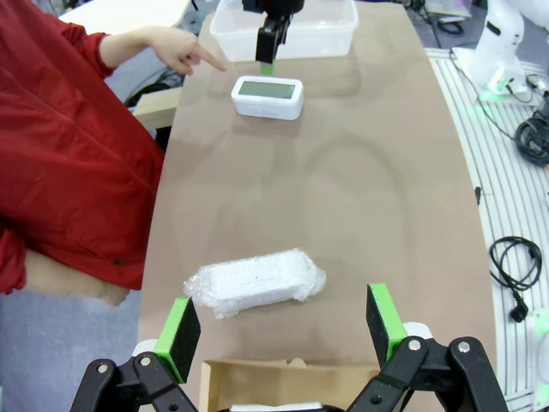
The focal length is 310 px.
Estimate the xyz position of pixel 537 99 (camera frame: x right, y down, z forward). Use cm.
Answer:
(84.5, -36.3, 71.1)

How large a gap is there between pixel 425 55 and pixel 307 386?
75.3cm

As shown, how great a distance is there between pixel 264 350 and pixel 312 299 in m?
0.107

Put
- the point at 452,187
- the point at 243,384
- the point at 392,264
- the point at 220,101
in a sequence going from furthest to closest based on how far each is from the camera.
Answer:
the point at 220,101, the point at 452,187, the point at 392,264, the point at 243,384

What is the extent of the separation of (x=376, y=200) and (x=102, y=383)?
0.494m

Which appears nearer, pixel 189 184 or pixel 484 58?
pixel 189 184

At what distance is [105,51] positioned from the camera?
0.503 meters

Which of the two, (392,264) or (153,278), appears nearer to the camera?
(392,264)

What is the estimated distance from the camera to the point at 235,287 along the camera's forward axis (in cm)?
40.4

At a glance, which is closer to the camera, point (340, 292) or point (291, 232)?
point (340, 292)

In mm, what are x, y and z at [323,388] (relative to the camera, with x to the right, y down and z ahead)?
(67, 260, 402)

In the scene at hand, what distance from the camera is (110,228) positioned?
21.46 inches

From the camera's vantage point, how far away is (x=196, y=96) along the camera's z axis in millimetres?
662

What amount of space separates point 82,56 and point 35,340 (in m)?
1.808

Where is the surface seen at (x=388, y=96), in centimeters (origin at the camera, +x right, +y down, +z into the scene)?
(23.3, -24.1, 60.0)

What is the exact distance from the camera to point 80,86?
475 mm

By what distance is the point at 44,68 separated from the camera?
38.6 centimetres

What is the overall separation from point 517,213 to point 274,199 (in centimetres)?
59.1

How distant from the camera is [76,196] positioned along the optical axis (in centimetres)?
47.1

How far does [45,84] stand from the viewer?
0.397 meters

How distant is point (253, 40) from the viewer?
0.610 m

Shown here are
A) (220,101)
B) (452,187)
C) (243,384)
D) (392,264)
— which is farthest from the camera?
(220,101)

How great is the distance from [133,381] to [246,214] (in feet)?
1.463
